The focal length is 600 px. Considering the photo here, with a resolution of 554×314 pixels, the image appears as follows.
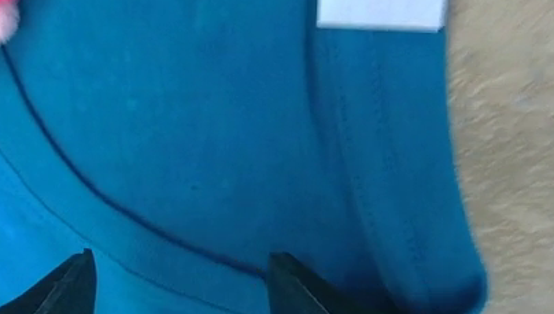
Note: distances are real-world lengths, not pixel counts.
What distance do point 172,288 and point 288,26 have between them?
7.9 cm

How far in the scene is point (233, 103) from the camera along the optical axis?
13.6cm

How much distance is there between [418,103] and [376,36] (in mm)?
17

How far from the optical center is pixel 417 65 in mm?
126

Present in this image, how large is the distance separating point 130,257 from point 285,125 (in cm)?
5.9

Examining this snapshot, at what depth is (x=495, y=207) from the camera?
0.144m

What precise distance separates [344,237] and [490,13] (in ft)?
0.196

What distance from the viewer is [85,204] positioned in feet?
0.519

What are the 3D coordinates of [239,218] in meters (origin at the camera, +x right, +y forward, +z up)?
(-0.010, 0.150, -0.015)

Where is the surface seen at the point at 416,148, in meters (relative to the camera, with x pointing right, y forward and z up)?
(0.029, 0.134, 0.002)

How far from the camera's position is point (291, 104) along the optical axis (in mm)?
134

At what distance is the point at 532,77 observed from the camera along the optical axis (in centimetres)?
12.7

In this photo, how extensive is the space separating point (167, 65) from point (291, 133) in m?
0.033

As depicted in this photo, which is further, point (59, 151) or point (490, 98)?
point (59, 151)

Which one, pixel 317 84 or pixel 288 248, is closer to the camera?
pixel 317 84

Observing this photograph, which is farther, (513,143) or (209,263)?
(209,263)

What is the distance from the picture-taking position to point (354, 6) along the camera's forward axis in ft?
0.399

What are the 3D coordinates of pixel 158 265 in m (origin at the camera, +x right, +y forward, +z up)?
(-0.032, 0.159, -0.029)

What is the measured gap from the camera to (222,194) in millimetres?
147

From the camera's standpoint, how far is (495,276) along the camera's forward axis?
0.501 feet
